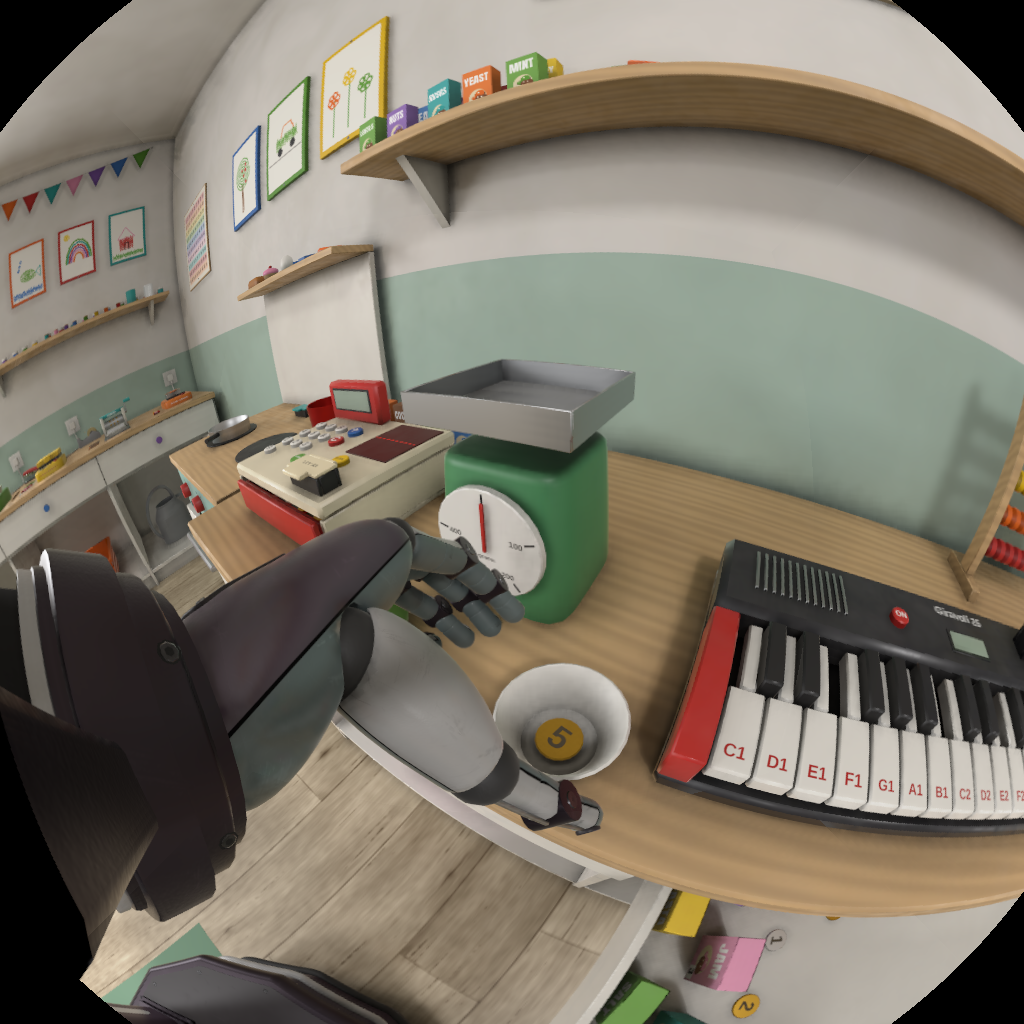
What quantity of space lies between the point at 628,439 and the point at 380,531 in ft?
1.641

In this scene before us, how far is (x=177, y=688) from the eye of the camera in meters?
0.034

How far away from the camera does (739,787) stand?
0.476 ft

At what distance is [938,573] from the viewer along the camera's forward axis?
0.850 ft

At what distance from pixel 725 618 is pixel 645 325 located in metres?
0.397

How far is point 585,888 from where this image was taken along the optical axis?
50.5 centimetres

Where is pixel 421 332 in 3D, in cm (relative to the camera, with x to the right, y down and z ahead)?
(-17.0, -33.7, 65.4)

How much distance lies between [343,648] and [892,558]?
21.41 inches

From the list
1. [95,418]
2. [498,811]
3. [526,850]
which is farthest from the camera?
[95,418]

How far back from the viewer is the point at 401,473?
40.2cm

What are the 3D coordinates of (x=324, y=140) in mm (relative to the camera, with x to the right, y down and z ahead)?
(-421, -834, 496)

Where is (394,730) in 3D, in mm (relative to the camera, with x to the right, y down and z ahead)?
(-26, 48, 73)

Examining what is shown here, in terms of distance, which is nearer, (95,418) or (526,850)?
(526,850)

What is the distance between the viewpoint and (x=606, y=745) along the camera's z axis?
182mm

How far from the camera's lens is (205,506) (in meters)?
0.648

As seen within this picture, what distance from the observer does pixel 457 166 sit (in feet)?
1.455

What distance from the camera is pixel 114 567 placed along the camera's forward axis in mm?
1123

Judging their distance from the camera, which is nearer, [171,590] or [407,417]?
[407,417]

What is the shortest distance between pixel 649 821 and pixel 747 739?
0.226 ft

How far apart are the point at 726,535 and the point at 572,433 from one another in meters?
0.270

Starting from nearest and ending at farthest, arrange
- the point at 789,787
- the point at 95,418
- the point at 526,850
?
1. the point at 789,787
2. the point at 526,850
3. the point at 95,418

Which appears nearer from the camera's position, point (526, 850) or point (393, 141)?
point (393, 141)

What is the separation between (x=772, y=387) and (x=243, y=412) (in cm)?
177.9
